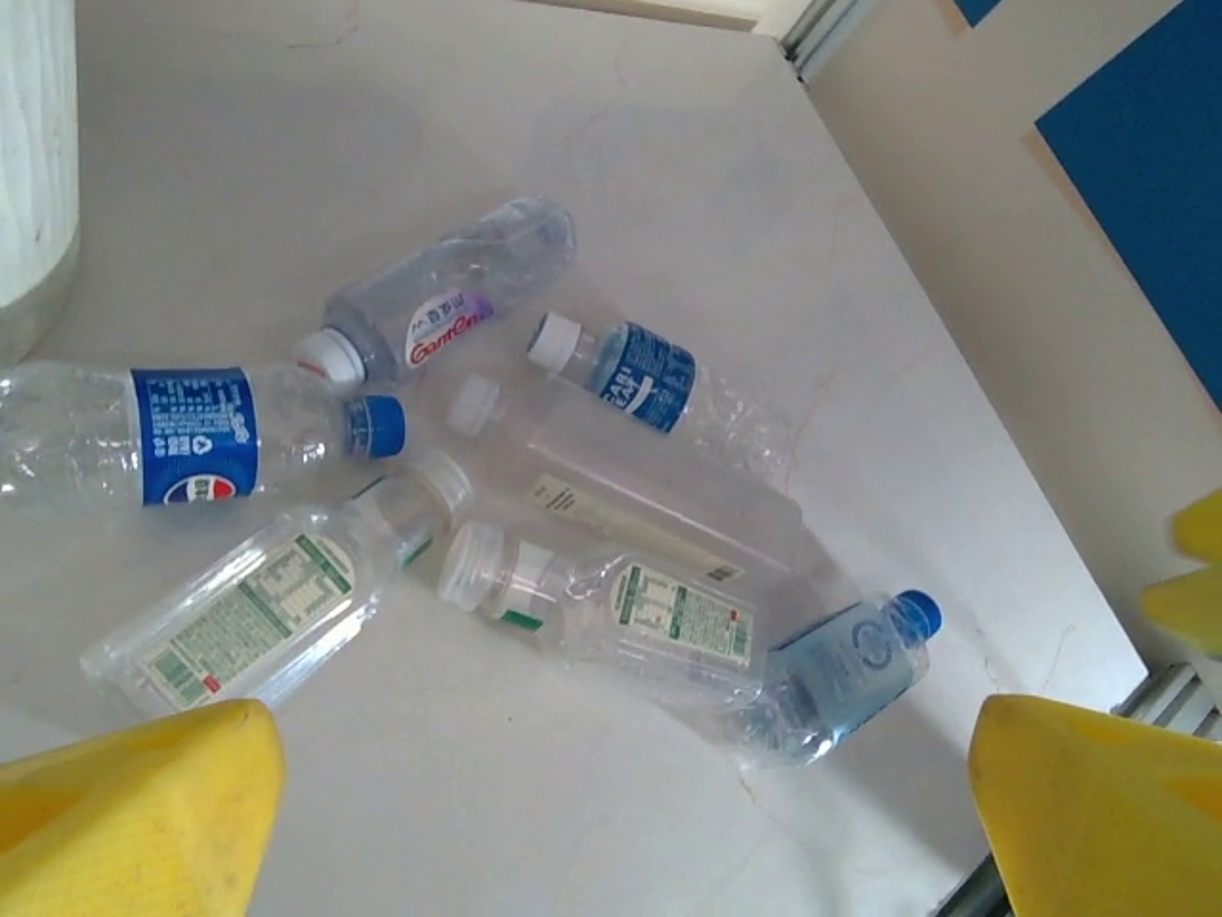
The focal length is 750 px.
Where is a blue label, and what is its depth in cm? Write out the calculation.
Position in the image: (197, 411)
Opposite edges: (192, 371), (201, 499)
Apparent size = √((201 − 192)² + (499 − 371)²) = 128 px
Real size ≈ 5.2 cm
Distance from the camera = focal length × real size / apparent size = 750 × 5.2 / 128 = 30.5 cm
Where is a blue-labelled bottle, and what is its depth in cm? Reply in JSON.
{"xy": [642, 373], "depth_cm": 41.2}
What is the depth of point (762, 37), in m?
0.764
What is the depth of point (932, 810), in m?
0.462
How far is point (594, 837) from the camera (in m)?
0.358
